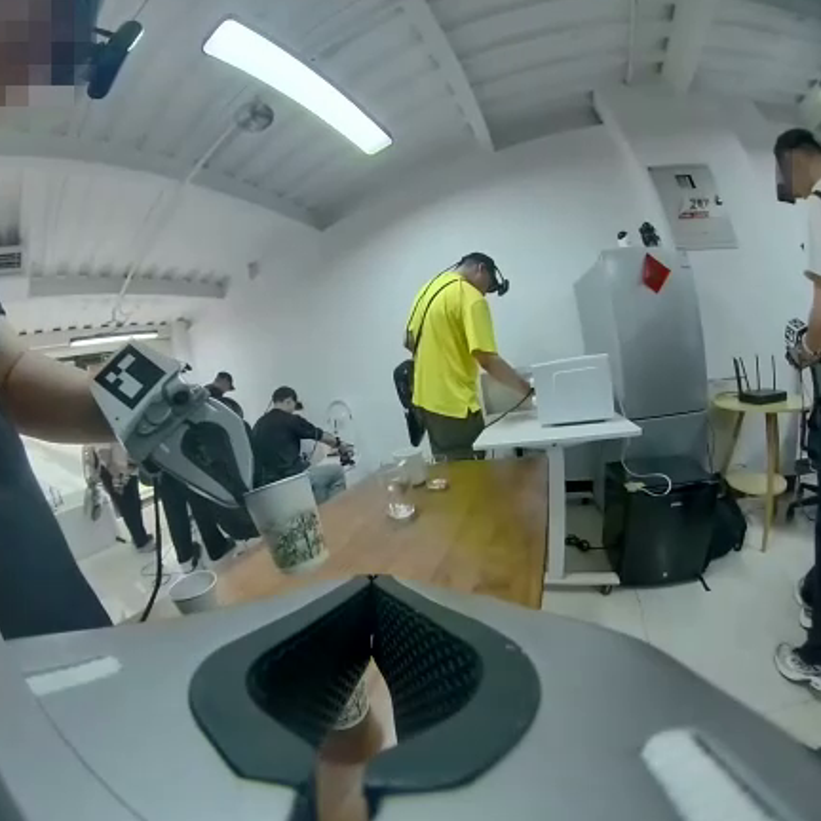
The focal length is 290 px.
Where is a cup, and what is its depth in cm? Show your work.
Location: (282, 508)
Edge pixels: (262, 534), (319, 518)
Size in the image = √((319 - 262)² + (534 - 518)²) = 59 px
Physical size ≈ 5.7 cm
Depth = focal length × physical size / size in the image = 290 × 5.7 / 59 = 28.0 cm
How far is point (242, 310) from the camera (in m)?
3.274
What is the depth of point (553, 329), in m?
1.712
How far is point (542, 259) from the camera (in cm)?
163.9
